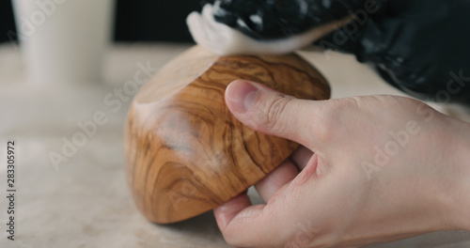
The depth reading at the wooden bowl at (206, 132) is 44.8 cm.
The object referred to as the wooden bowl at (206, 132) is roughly 12.0 cm long.
